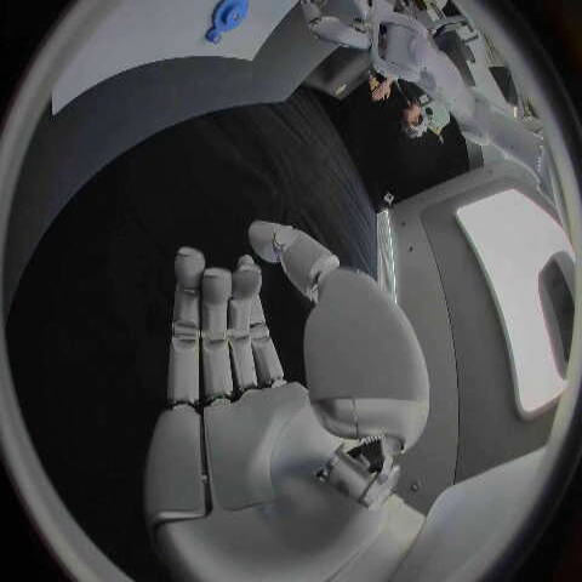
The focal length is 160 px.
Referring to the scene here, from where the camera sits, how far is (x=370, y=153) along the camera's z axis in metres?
2.32

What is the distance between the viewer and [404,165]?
7.316 ft

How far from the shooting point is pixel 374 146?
221.2cm

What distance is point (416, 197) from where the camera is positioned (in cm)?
241.2

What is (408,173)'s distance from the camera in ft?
7.56

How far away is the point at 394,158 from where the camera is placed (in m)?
2.22

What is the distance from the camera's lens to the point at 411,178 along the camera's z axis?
2.33 metres

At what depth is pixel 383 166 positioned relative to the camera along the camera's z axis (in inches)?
94.51
